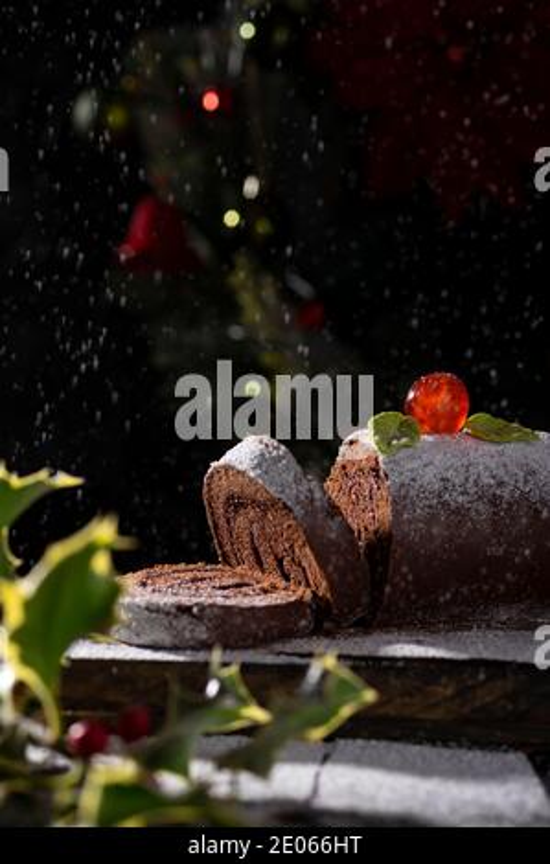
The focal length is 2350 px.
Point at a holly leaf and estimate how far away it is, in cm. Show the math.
Location: (306, 716)
Edge pixels: (230, 769), (357, 677)
Size in the image = √((357 − 230)² + (769 − 677)²) = 157 px
Real size ≈ 4.5 cm
Distance from the camera = focal length × real size / size in the image = 2350 × 4.5 / 157 = 67.4 cm
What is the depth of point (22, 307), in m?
1.206
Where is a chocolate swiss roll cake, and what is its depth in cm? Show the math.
Location: (208, 607)
Edge pixels: (120, 605), (309, 609)
Size in the image = √((309 − 120)² + (609 − 605)²) = 189 px
Real size ≈ 7.0 cm
Distance from the camera = focal length × real size / size in the image = 2350 × 7.0 / 189 = 87.0 cm
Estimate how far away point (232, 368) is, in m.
1.037
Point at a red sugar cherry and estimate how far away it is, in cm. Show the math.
Location: (438, 403)
Edge pixels: (416, 381), (462, 425)
Size in the image = √((462 − 416)² + (425 − 381)²) = 64 px
Real size ≈ 2.6 cm
Distance from the camera = focal length × real size / size in the image = 2350 × 2.6 / 64 = 95.5 cm
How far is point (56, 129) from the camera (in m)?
1.196
